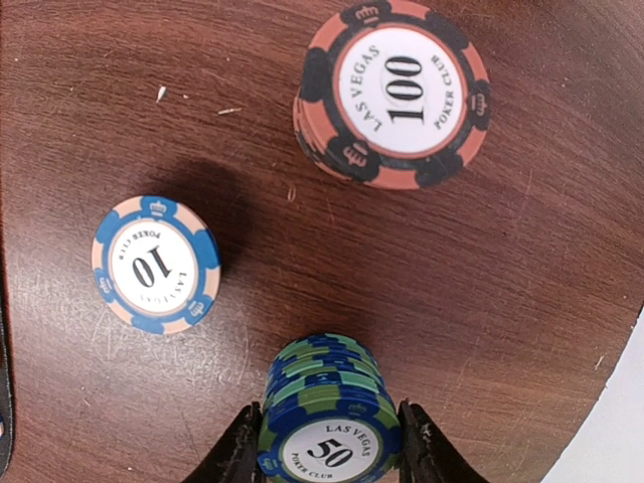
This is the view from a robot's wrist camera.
Estimate the real-world distance between the spot at (352, 191) and the spot at (559, 336). (in inches)
about 4.6 inches

Estimate the real-world distance between the spot at (119, 401) and the spot at (209, 362). (in inches)
about 1.9 inches

Estimate the real-world distance between the spot at (109, 51) and the spot at (449, 274). (in inches)
about 5.5 inches

